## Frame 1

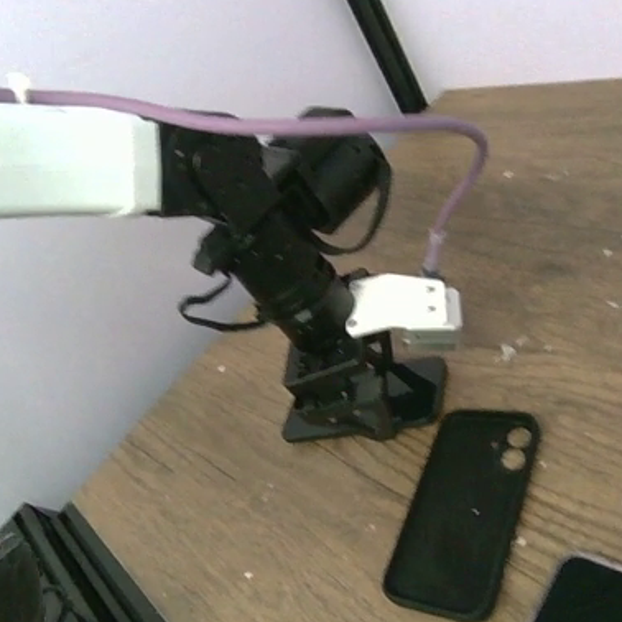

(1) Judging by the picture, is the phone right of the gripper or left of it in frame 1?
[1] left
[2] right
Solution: 2
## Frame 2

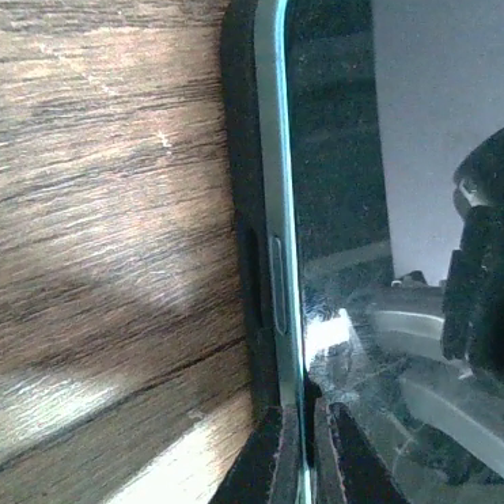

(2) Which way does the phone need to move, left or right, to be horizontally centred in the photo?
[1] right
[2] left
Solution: 2
